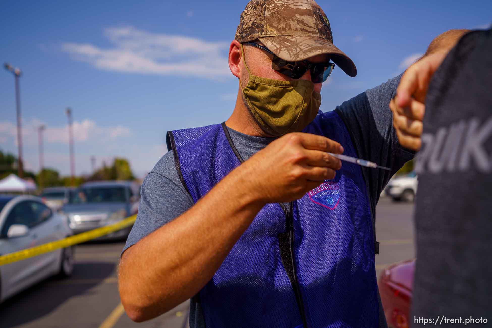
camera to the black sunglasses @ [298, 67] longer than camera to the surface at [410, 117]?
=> Yes
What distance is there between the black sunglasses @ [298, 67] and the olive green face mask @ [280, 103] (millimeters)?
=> Looks like 68 mm.
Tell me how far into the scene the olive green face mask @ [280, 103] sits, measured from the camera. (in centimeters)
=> Approximately 95.2 cm.
